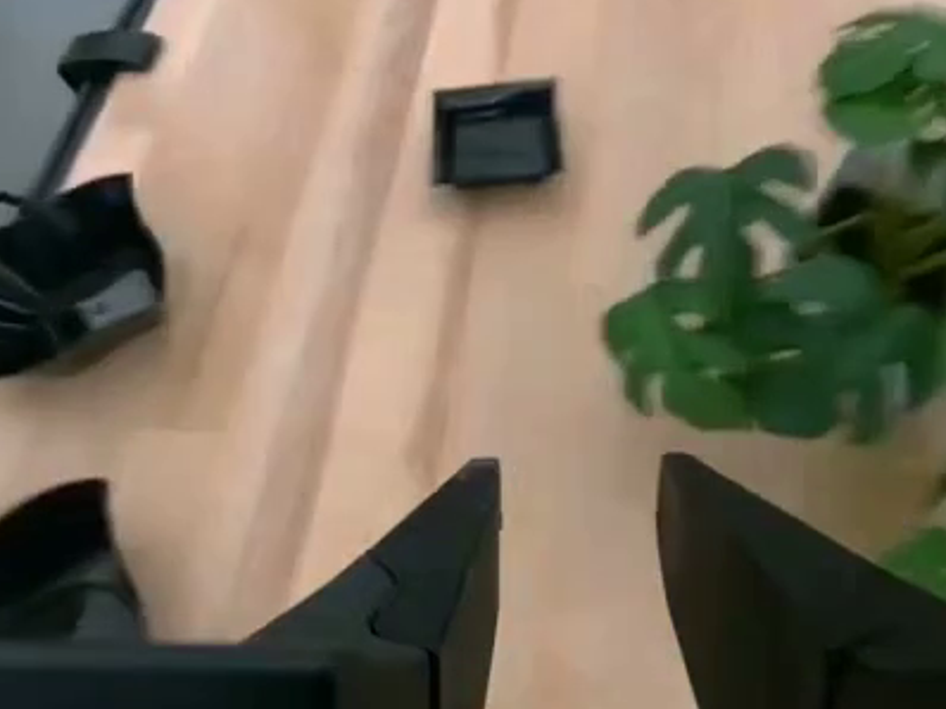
**Tell me where the green plant is, measured from the fingertips: x, y, z in cm, camera axes x forward, y left, z up.**
[12.7, -12.1, 4.9]

